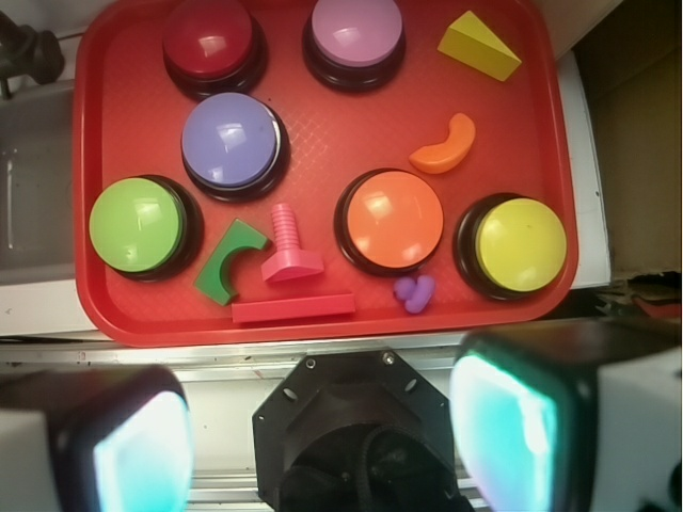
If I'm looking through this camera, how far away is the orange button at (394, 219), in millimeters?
259 mm.
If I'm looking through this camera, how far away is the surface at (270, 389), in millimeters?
286 mm.
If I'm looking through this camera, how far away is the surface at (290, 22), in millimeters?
298 mm.
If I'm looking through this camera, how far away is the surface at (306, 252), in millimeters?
272 mm.
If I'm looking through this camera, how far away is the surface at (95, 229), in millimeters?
263 mm.
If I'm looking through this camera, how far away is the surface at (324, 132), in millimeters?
294 mm.
